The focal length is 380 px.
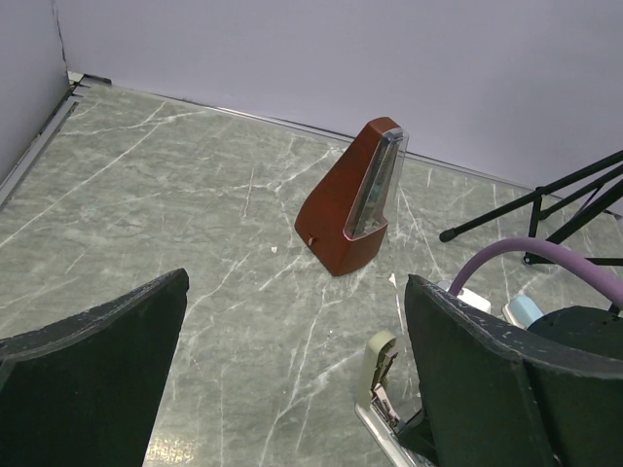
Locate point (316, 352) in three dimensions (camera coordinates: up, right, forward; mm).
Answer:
(-138, 8, 449)

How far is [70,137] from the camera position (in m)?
0.539

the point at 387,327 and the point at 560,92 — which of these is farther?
the point at 560,92

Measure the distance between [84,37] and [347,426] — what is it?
0.684 meters

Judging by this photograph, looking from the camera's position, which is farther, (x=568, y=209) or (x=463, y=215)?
(x=568, y=209)

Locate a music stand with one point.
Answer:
(545, 206)

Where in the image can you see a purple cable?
(533,245)

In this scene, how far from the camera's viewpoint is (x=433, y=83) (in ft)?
2.180

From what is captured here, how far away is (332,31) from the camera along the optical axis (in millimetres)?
598

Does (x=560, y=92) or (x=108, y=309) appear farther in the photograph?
(x=560, y=92)

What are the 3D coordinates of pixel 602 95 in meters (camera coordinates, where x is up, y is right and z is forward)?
(0.254, 0.528, 0.682)

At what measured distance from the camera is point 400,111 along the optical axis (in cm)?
70.9

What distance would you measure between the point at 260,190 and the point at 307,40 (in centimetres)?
25.5

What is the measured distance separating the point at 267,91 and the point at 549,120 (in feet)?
1.764

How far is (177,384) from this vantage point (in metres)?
0.384

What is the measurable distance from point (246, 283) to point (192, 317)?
0.259 feet

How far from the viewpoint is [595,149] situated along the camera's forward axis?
77.5 centimetres

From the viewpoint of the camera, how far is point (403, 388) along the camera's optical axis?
17.84 inches

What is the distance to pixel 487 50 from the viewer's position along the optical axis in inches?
24.40

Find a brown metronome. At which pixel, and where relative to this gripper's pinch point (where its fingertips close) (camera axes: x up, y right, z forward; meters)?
(355, 199), offset (0.061, 0.060, 0.307)
